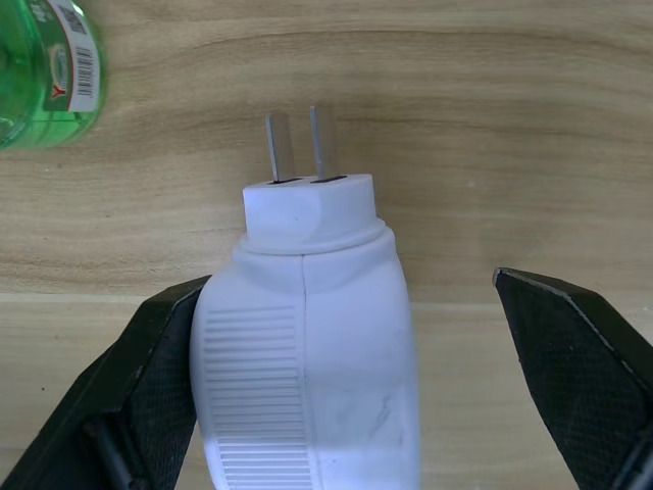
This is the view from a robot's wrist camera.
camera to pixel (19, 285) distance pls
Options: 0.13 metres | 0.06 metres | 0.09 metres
0.13 metres
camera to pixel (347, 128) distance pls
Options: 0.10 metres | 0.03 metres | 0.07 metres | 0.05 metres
0.10 metres
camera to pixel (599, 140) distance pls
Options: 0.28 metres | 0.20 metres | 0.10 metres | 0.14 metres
0.10 metres
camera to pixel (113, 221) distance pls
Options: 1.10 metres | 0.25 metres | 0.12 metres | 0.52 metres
0.12 metres
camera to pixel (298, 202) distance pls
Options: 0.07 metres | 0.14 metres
0.07 metres
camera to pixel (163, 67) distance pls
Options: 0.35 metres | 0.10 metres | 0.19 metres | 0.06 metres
0.10 metres
